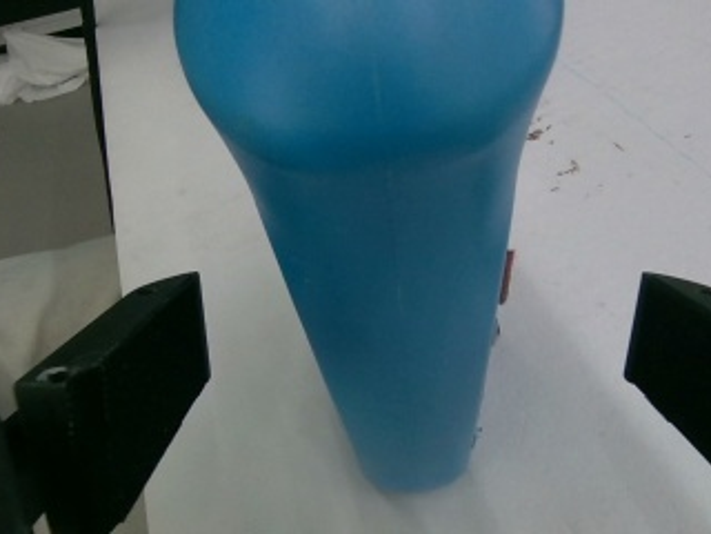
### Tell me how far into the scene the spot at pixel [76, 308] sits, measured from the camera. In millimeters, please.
422 mm.

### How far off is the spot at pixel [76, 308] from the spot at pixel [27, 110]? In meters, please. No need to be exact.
1.59 m.

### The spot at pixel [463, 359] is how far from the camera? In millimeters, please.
97 mm.

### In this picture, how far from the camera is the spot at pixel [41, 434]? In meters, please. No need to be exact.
0.06 m.

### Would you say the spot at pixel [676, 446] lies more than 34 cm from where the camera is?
No.

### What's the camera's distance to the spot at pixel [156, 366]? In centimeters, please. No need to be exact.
8 cm.

